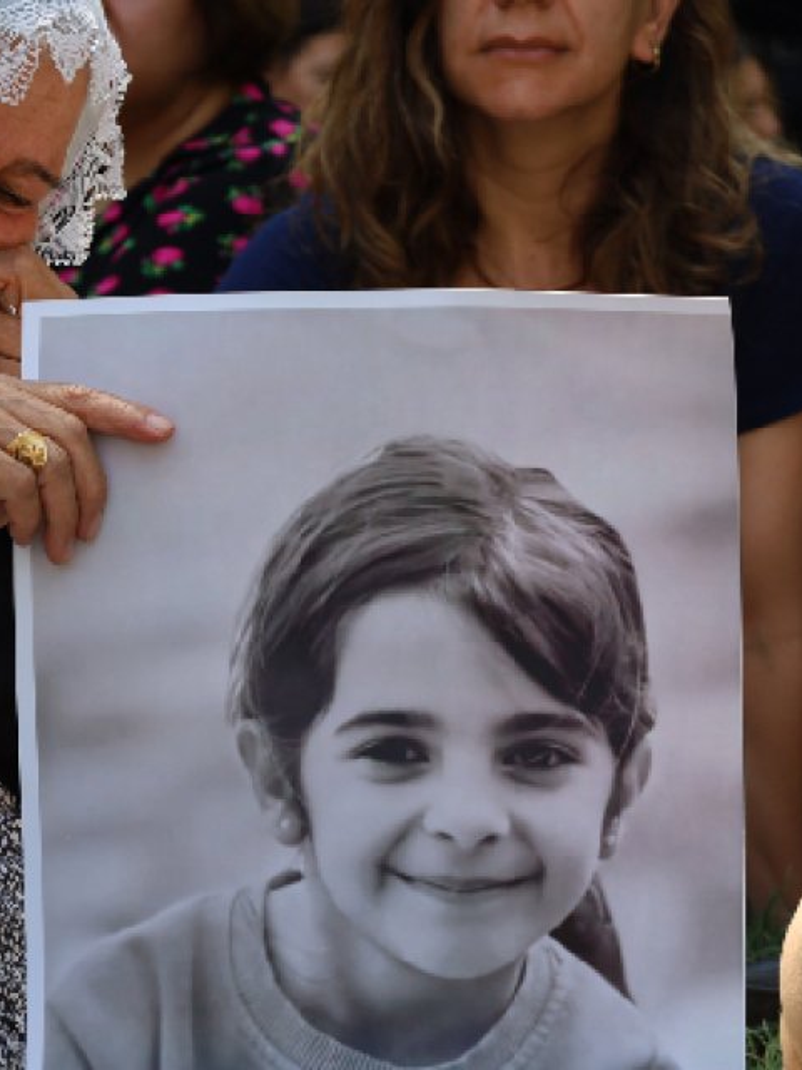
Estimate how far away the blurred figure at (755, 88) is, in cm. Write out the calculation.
Edges: (742, 42), (771, 144)
Real size ≈ 17.3 cm
Size in pixels = √((771 − 742)² + (144 − 42)²) = 106 px
Focal length ≈ 2520 px
Depth = focal length × real size / size in pixels = 2520 × 17.3 / 106 = 411.3 cm
